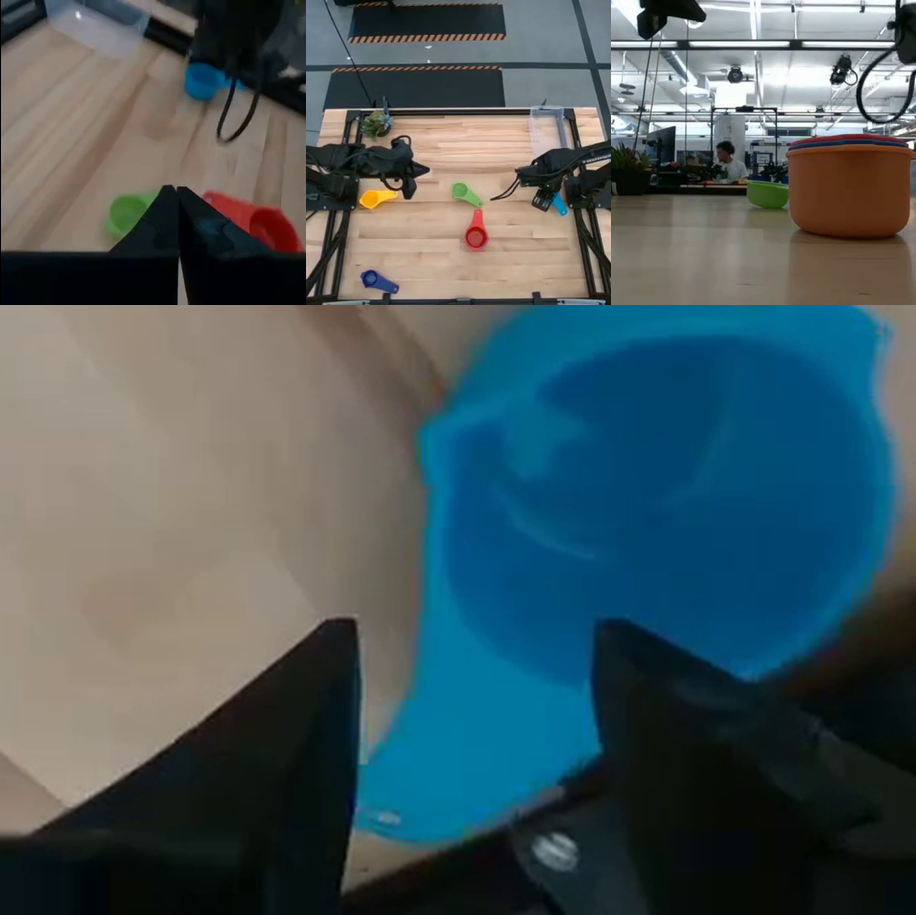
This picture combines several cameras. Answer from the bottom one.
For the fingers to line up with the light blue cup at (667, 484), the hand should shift 4.0 cm right.
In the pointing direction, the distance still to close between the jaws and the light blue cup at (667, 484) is 6.5 cm.
